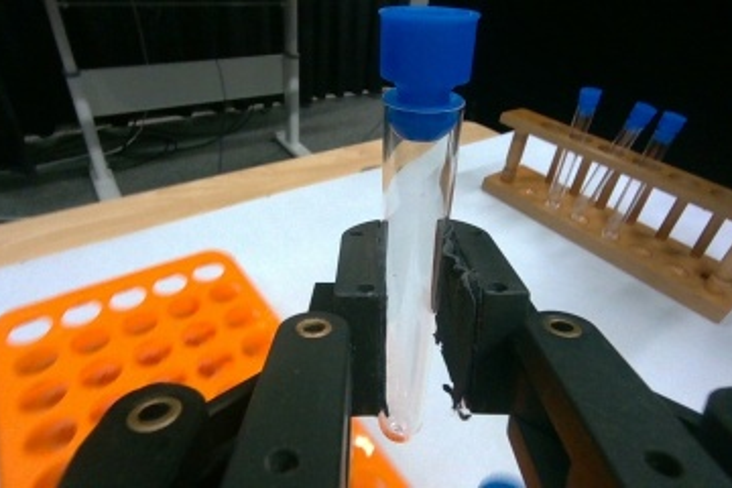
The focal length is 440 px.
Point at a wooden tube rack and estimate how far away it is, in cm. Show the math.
Position in the image: (706, 283)
Edge pixels: (614, 264), (654, 162)
Span in pixels = √((654 − 614)² + (264 − 162)²) = 110 px
Actual span ≈ 9.0 cm
Depth = focal length × actual span / span in pixels = 440 × 9.0 / 110 = 36.0 cm
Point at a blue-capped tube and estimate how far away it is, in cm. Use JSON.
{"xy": [641, 116], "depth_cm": 34.7}
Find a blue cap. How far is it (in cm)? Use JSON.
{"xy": [669, 125], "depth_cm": 33.7}
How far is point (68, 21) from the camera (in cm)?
150.6
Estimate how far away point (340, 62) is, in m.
2.373
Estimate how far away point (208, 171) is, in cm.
172.4
